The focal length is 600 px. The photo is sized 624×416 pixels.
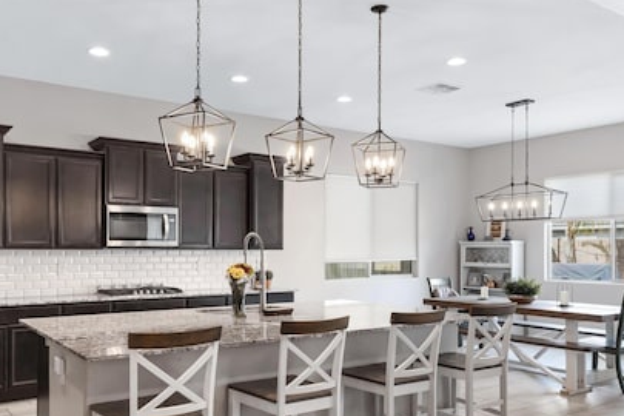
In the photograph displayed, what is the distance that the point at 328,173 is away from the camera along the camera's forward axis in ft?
26.6

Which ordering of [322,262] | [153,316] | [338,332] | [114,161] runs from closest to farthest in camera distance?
[338,332] < [153,316] < [114,161] < [322,262]

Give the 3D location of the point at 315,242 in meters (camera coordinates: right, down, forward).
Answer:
(0.03, 0.46, 7.84)

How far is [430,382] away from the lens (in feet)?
11.7

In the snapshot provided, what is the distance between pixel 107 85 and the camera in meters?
5.99

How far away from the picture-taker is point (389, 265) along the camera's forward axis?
8943 mm

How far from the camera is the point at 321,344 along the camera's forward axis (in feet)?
12.2

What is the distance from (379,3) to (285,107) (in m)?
2.98

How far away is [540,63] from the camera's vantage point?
550 cm

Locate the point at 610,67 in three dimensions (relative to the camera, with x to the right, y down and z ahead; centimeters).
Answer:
(262, -123, 562)

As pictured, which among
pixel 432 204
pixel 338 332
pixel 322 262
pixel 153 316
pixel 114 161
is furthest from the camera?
pixel 432 204

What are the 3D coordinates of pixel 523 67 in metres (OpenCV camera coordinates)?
(1.86, -1.24, 5.59)

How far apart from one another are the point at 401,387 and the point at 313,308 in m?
1.30

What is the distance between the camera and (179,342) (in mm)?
2513

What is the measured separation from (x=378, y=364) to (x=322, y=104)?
3728 mm

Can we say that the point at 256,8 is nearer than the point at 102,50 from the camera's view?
Yes

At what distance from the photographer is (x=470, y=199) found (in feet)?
32.4

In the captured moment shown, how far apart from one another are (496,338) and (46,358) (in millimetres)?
2802

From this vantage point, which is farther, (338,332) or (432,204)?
(432,204)

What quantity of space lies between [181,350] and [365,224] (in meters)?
5.99

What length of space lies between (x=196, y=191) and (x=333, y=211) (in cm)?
234

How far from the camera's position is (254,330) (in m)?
3.36

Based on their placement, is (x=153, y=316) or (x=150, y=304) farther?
(x=150, y=304)
